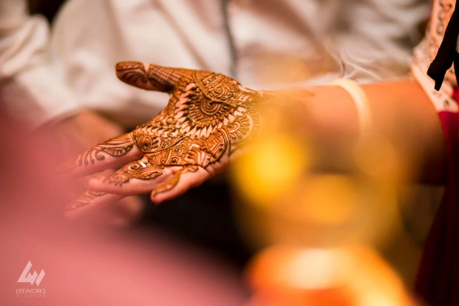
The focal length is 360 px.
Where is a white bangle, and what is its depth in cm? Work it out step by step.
Position in the image: (358, 103)
Endpoints: (346, 78), (369, 133)
Span in the image = sqrt((369 - 346)^2 + (133 - 78)^2) = 60 px
True span: about 4.6 cm
Distance from the camera = focal length * true span / span in the image = 360 * 4.6 / 60 = 27.6 cm
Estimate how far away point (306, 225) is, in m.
0.378
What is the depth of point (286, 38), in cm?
33.5
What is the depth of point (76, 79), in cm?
35.4
